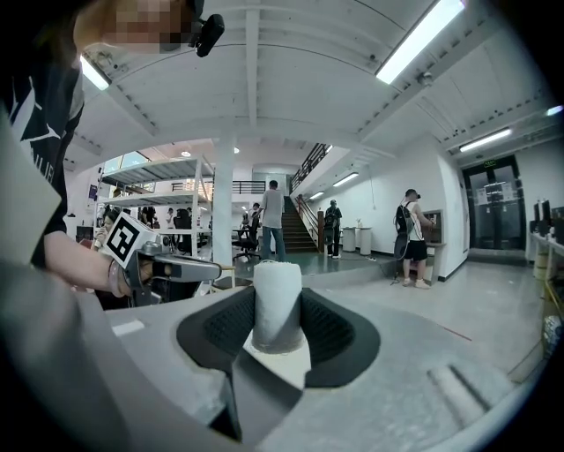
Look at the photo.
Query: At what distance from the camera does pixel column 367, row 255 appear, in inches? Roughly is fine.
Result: 121 in
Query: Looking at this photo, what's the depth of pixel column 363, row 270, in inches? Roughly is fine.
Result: 87 in
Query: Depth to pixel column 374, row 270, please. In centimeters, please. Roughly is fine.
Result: 224 cm
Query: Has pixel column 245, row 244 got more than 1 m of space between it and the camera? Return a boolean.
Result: true
